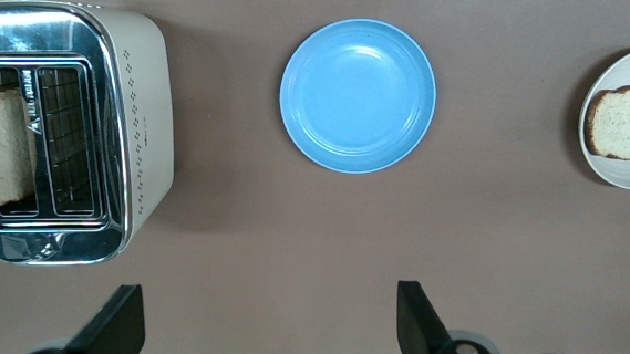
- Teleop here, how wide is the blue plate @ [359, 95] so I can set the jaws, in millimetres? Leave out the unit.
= 200
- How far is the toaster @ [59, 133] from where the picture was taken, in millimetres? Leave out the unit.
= 406
